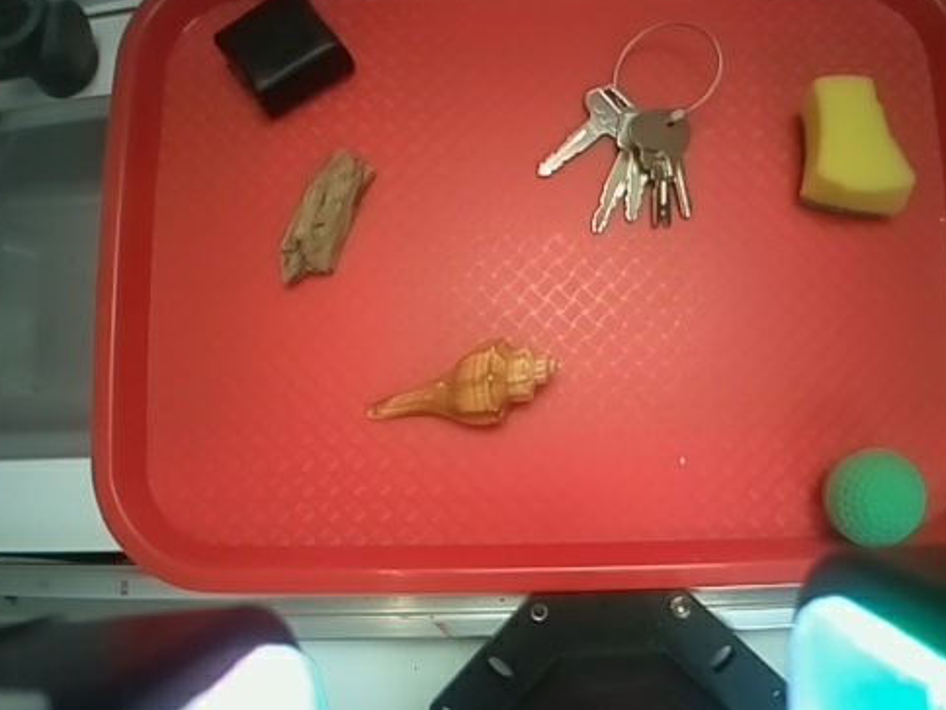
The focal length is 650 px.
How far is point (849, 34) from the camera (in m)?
0.295
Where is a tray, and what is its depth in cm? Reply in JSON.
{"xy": [129, 431], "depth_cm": 27.2}
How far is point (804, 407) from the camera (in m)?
0.284
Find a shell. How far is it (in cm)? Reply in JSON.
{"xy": [470, 386], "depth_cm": 25.6}
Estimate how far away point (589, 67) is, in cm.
29.2
